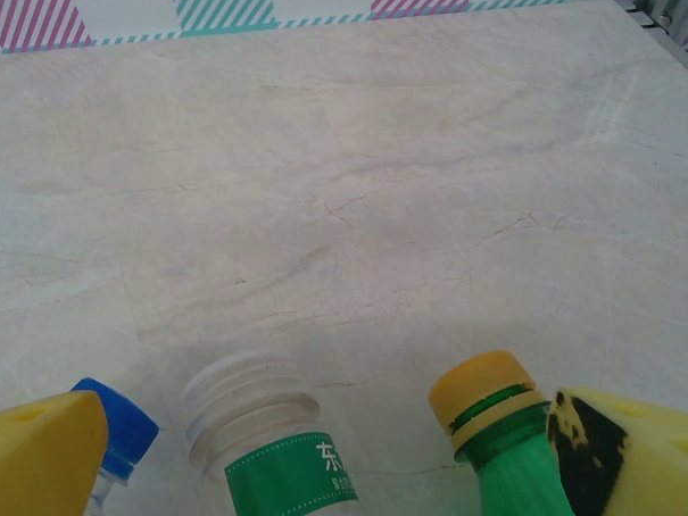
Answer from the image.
Assuming the lens faces north, is the green yellow-capped bottle @ (495, 425) east or west of the blue cap @ (119, 425)?
A) west
B) east
B)
Measuring the gap starting at the blue cap @ (119, 425) and ending at the gripper, which direction would the ruler point, from the camera's view, right or left?
A) right
B) left
A)
From the camera's point of view, which way should the gripper move to get away from the green yellow-capped bottle @ (495, 425), right or left?
A) right
B) left
B)
